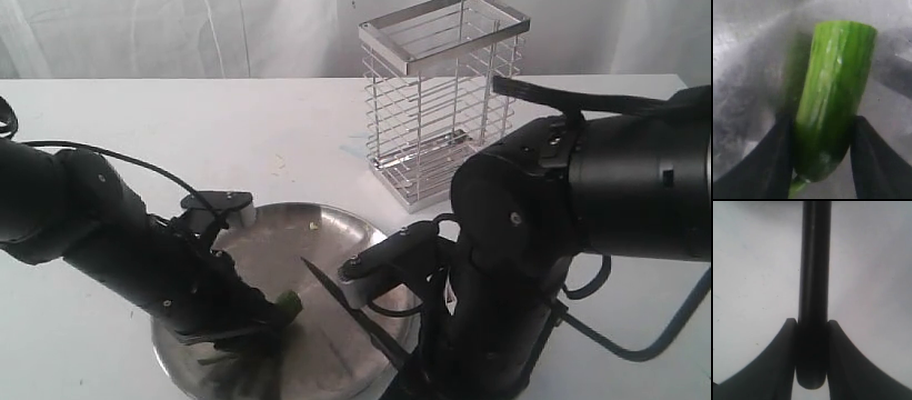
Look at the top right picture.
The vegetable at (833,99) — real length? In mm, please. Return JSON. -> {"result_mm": 64}
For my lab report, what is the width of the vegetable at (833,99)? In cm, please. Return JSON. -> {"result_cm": 2.3}
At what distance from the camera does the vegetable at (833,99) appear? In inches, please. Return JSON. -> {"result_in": 3.9}
